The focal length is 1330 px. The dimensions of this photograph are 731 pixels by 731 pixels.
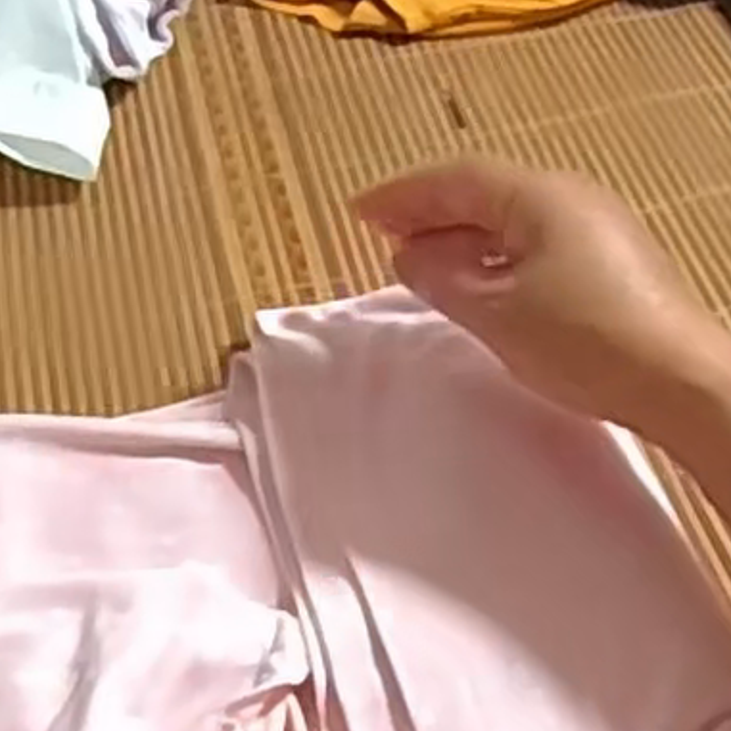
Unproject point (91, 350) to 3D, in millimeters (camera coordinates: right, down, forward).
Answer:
(-112, -7, 564)

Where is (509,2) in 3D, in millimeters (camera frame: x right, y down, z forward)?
(73, -185, 663)

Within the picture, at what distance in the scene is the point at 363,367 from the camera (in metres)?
0.515

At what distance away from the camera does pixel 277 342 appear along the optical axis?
52.2 centimetres

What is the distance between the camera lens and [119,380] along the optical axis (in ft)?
1.813

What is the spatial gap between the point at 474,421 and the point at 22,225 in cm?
23.9

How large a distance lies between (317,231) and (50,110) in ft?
0.436

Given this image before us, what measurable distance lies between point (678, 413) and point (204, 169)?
30.0 centimetres

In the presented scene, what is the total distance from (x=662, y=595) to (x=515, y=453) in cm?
7.8

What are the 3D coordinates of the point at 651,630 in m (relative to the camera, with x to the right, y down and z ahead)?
(0.091, 0.084, 0.420)

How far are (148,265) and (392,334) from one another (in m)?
0.122

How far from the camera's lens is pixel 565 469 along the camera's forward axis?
47.2cm

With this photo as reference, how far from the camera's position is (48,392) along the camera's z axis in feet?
1.817

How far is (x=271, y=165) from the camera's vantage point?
0.619 m

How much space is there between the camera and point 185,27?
0.683 m

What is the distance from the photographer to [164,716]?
0.419 metres

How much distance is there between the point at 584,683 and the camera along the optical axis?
408mm
